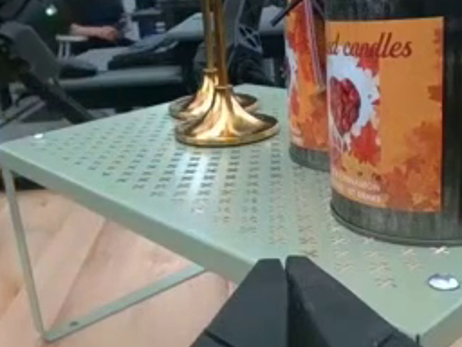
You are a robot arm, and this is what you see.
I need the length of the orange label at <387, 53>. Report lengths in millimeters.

57 mm

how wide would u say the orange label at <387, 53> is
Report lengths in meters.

0.036 m

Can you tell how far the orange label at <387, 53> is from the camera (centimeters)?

17.0 cm

